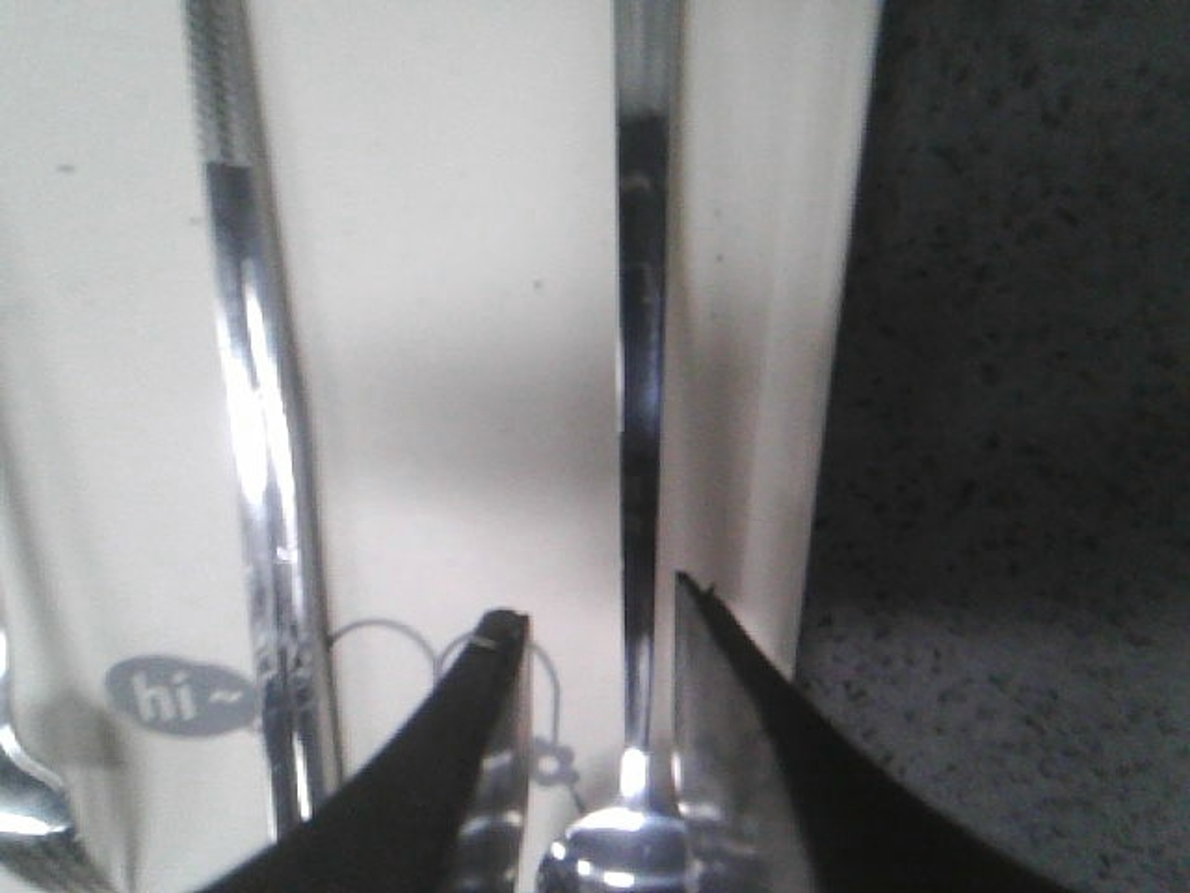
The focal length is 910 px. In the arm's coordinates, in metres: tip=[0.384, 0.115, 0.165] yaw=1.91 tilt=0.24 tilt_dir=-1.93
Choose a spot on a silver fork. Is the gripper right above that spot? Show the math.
Silver fork: pixel (43, 851)
Going straight down, the gripper lands at: (654, 560)
Error right in the picture ≈ -0.117 m
Error up in the picture ≈ -0.058 m
Picture right, in the arm's axes = (cos(yaw), sin(yaw)) = (cos(1.91), sin(1.91)) = (-0.333, 0.943)
Picture up, in the arm's axes = (-sin(yaw), cos(yaw)) = (-0.943, -0.333)
Move = error right × picture right + error up × picture up = -0.117 × (-0.333, 0.943) + (-0.058) × (-0.943, -0.333) = (0.094, -0.091) m
Goal = tip + move = (0.384, 0.115) + (0.094, -0.091) = (0.478, 0.024) m
Distance to move = √(0.094² + (-0.091)²) = 0.131 m
Lined up (within 0.02 m)? 0.131 ≥ 0.02, so no
